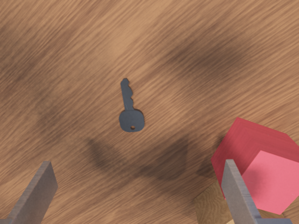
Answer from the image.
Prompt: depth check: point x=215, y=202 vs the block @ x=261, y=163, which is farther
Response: Point x=215, y=202.

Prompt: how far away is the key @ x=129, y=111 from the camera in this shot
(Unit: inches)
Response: 6.9 in.

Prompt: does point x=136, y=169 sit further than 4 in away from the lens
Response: Yes.

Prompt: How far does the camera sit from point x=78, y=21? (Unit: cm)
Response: 14.9 cm.

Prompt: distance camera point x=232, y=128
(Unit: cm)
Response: 18.3 cm.

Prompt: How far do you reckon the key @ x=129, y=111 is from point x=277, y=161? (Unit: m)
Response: 0.110 m.

